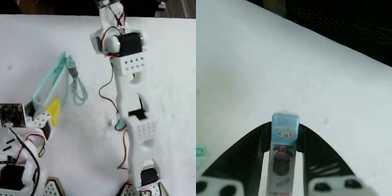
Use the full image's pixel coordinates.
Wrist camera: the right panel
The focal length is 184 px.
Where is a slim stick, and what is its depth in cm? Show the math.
Pixel: (284, 122)
Edge pixels: (269, 154), (295, 156)
Apparent size = sqrt((295 - 269)**2 + (156 - 154)**2) = 26 px
Real size ~ 1.8 cm
Distance from the camera = focal length * real size / apparent size = 184 * 1.8 / 26 = 12.7 cm
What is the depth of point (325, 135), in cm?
30.8
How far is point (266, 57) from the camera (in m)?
0.340
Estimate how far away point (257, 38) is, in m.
0.349
